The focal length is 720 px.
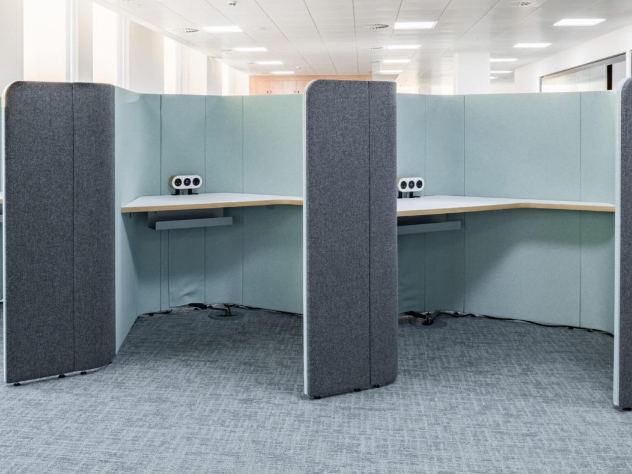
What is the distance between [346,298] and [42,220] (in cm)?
132

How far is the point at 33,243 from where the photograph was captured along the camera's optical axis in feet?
9.70

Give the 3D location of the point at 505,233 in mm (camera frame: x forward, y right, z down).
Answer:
(4265, 1102, -20)

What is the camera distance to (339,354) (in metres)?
2.95

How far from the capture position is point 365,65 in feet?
54.1

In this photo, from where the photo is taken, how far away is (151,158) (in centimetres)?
408

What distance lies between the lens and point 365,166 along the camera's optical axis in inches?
117

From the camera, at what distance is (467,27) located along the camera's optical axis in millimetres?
10523

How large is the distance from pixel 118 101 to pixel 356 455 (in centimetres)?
195

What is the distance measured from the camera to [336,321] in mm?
2934

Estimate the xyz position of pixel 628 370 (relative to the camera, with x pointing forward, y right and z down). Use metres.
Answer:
(2.80, 1.18, 0.51)

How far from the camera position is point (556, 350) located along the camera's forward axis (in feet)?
12.1

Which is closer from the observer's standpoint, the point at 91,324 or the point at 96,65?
the point at 91,324

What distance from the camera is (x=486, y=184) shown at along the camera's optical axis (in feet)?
13.9

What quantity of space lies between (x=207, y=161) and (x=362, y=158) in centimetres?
154

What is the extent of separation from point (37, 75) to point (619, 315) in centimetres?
680

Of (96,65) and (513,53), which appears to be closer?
(96,65)

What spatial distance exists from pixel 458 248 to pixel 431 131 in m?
0.72

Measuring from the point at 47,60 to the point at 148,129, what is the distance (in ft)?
14.6

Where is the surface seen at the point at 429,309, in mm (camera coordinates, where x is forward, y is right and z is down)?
(4422, 691, 444)

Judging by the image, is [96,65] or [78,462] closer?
[78,462]

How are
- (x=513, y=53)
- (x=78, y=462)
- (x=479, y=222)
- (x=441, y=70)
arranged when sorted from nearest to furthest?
(x=78, y=462), (x=479, y=222), (x=513, y=53), (x=441, y=70)

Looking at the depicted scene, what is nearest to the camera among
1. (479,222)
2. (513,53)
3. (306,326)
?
(306,326)
